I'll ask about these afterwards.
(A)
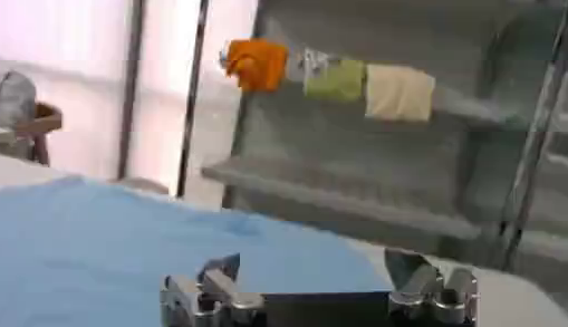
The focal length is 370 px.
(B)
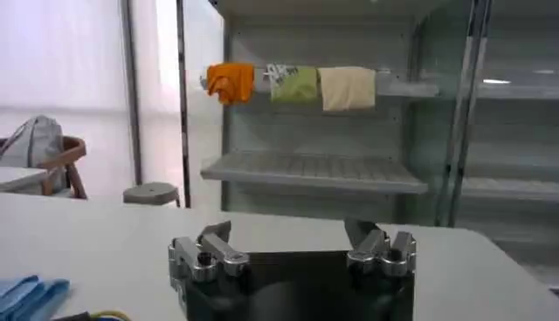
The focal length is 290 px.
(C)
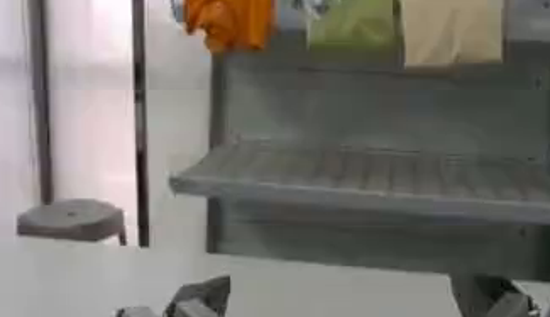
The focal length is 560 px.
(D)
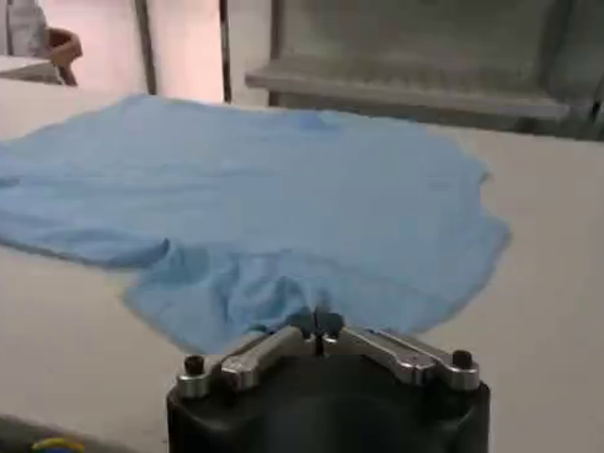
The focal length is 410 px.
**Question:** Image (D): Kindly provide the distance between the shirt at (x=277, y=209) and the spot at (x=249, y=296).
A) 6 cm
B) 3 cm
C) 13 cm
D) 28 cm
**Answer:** C

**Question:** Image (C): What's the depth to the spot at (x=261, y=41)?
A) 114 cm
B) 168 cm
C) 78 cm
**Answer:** A

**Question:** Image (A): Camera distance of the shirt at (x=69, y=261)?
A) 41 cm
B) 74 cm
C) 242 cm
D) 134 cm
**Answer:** A

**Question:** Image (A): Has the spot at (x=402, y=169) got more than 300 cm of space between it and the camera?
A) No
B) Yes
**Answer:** A

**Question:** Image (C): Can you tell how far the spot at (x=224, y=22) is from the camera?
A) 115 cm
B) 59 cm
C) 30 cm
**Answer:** A

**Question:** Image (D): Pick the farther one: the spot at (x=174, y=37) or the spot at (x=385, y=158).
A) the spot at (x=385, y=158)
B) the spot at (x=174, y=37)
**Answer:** B

